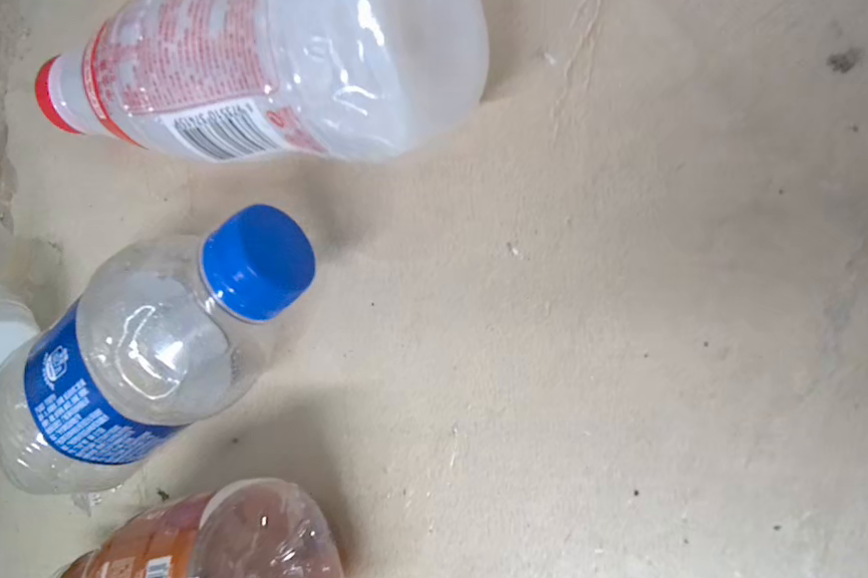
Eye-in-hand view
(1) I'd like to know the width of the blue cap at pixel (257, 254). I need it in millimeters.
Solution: It's about 32 mm across.
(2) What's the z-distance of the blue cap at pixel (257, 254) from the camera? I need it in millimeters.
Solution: I'd say 200 mm.
